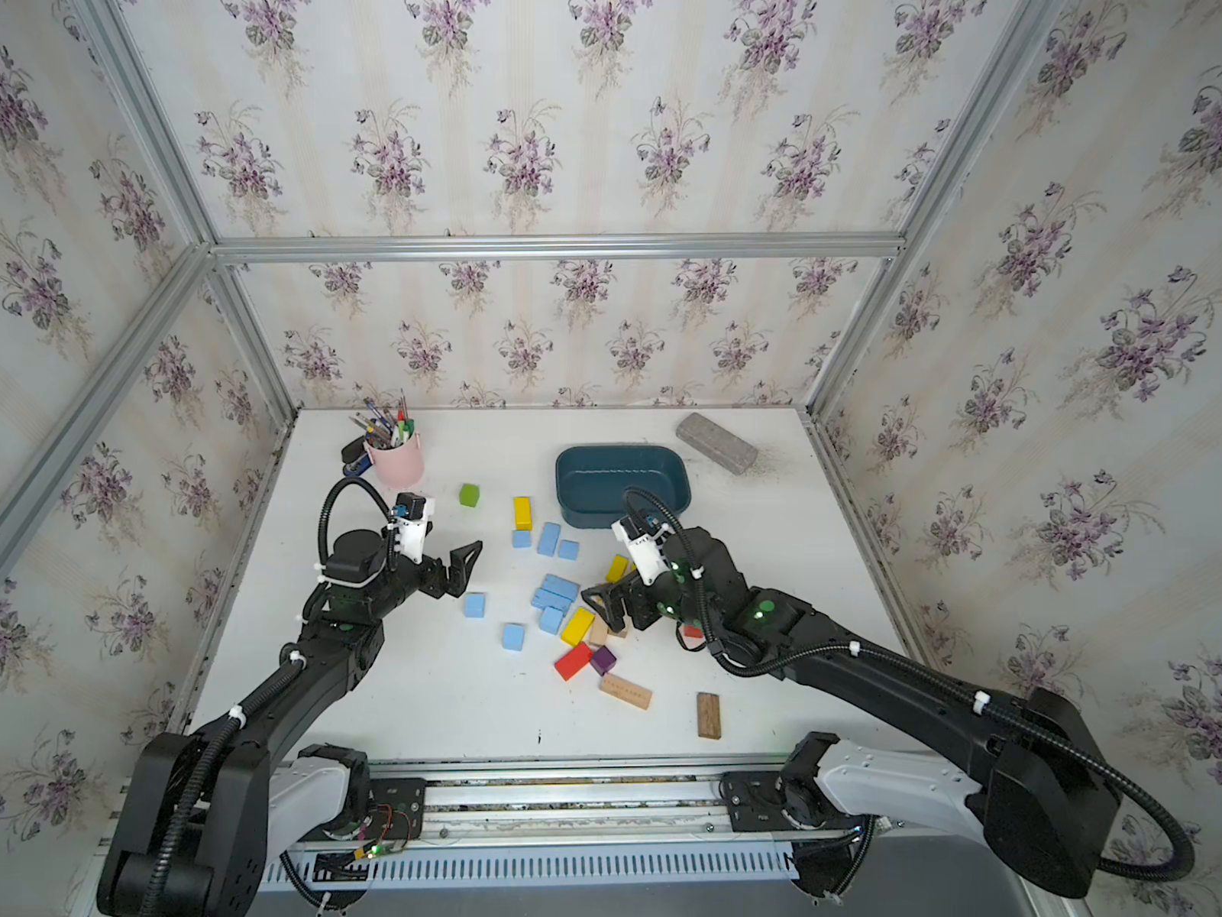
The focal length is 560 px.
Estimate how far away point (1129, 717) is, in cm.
64.1
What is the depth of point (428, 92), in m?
0.812
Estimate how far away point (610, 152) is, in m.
0.882
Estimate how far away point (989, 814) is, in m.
0.457
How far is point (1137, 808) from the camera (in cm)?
63.2
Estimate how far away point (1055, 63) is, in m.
0.723
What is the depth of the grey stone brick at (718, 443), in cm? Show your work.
Real size: about 16.5 cm
Edge pixels: (682, 422), (754, 464)
Size in pixels = sqrt((754 - 682)^2 + (464 - 422)^2) = 83 px
Depth = focal length * real size / size in pixels = 560 * 16.5 / 83 = 111.3 cm
